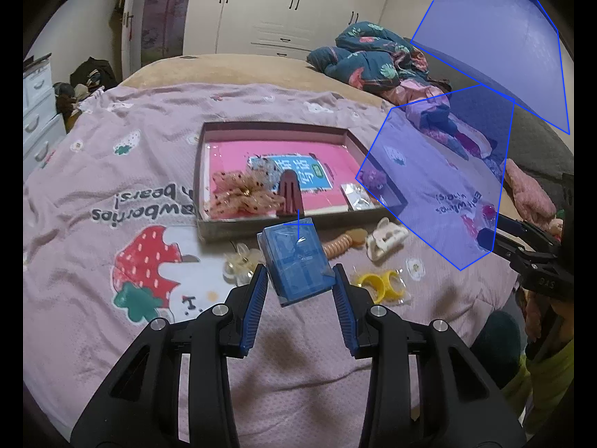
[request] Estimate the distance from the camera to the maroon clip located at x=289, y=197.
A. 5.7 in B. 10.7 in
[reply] B
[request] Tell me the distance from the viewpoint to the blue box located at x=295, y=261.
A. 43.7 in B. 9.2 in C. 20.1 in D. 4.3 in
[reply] D
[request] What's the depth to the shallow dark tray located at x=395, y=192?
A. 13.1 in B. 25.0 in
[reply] A
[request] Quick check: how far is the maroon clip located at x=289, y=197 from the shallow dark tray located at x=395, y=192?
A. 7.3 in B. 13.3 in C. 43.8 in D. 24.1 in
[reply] A
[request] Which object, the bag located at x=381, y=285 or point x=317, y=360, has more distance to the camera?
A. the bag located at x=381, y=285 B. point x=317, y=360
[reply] A
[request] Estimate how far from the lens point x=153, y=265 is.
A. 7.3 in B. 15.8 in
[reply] A
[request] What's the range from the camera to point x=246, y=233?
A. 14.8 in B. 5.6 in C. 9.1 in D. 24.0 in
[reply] C
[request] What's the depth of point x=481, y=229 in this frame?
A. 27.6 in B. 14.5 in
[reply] B
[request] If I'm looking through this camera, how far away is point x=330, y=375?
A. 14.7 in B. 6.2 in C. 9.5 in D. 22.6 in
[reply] B
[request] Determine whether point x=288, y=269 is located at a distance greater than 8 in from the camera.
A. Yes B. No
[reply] B
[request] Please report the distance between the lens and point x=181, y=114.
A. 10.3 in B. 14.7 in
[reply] B
